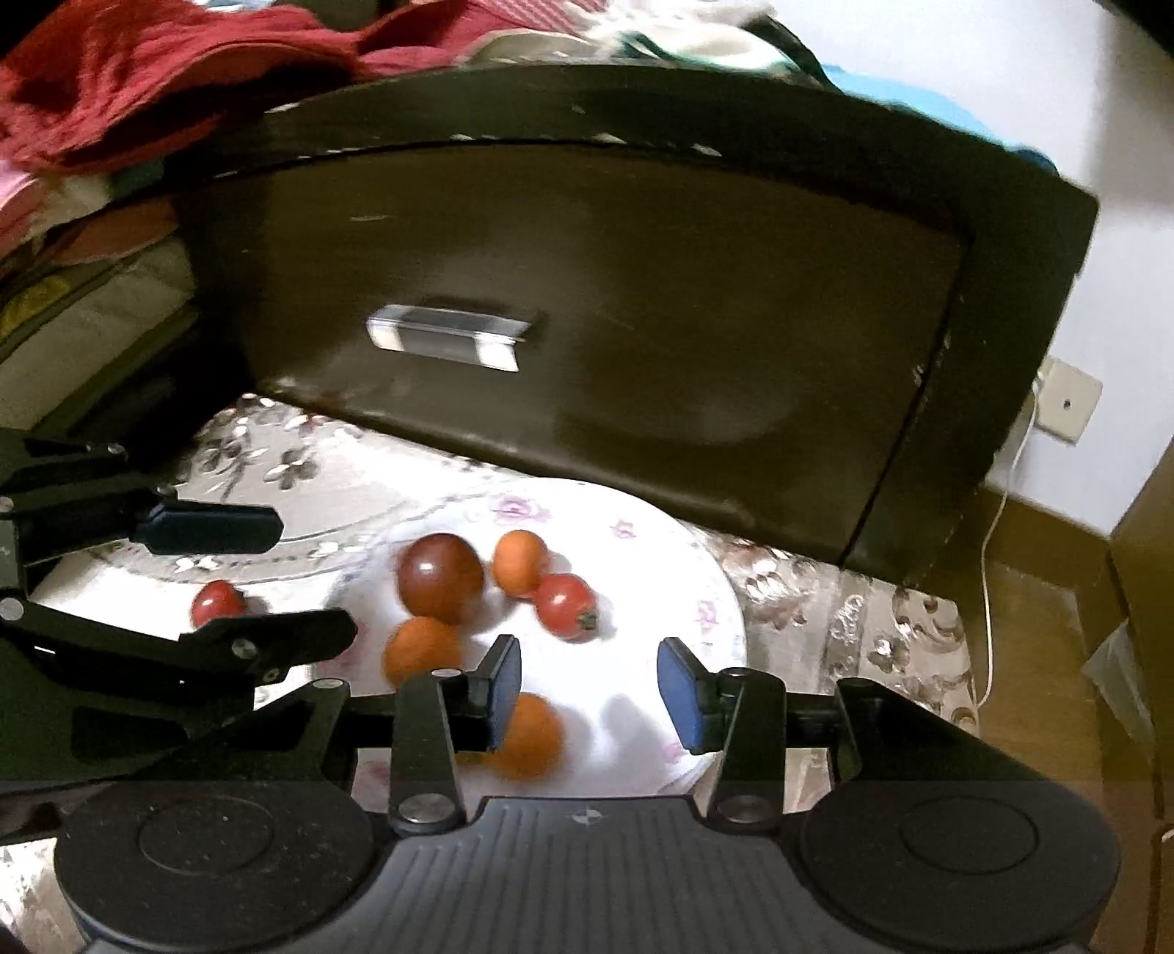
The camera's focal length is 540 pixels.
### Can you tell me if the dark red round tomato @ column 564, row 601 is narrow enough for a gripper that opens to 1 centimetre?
Nope

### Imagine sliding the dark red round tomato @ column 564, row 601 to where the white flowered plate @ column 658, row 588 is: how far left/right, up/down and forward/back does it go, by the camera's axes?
4.2 centimetres right, 0.3 centimetres up, 1.9 centimetres forward

